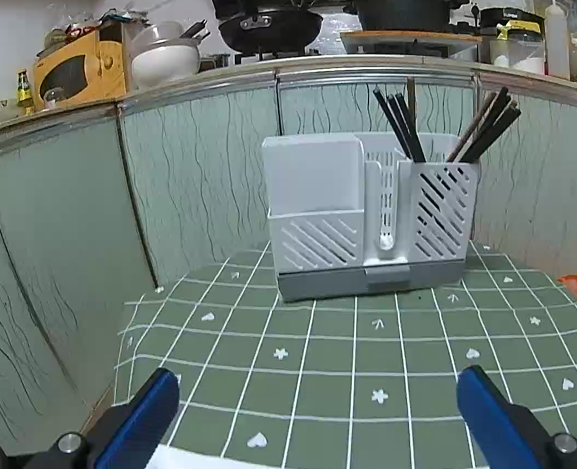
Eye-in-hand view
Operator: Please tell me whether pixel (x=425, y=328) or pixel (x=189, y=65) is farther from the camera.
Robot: My answer is pixel (x=189, y=65).
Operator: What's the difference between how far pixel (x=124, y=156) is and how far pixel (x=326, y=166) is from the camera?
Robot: Pixel (x=124, y=156) is farther by 19.6 inches.
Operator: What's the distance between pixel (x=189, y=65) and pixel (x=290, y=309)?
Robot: Close to 28.0 inches.
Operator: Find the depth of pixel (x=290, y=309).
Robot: The depth is 15.2 inches.
